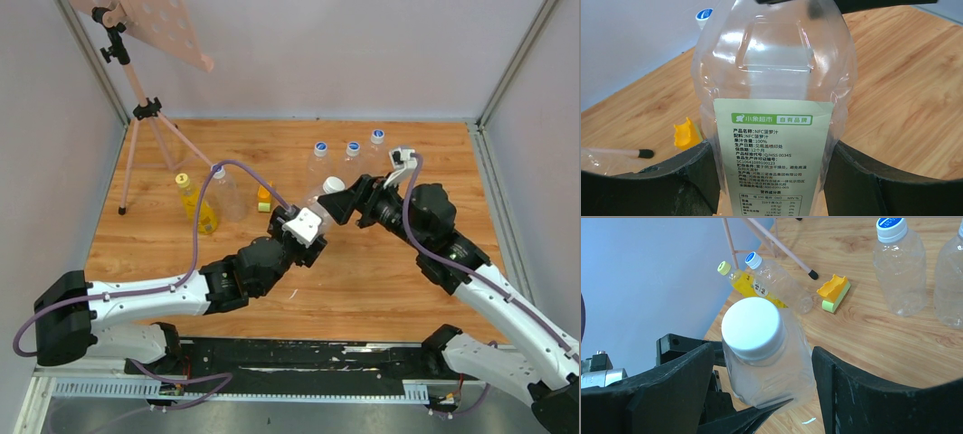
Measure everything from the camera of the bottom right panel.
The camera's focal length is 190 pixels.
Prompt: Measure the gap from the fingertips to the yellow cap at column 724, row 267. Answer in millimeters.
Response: I estimate 340 mm.

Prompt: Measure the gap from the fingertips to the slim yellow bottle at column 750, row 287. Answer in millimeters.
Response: I estimate 346 mm.

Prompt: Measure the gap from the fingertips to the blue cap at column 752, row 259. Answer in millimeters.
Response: I estimate 289 mm.

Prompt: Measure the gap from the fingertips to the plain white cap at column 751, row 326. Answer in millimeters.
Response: I estimate 36 mm.

